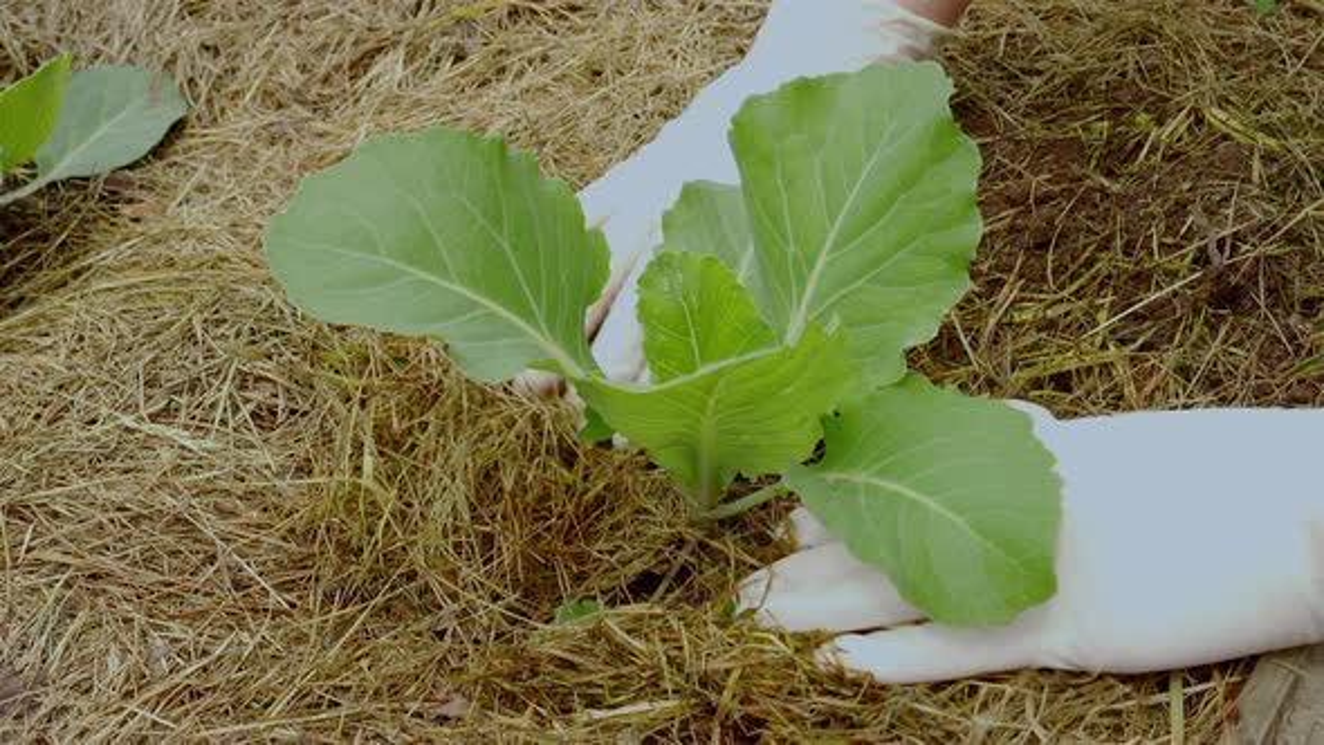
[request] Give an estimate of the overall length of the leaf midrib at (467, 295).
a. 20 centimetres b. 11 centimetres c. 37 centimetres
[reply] b
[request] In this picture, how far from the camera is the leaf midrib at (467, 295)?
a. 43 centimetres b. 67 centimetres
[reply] b
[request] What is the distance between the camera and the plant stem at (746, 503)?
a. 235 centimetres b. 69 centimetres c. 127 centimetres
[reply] b
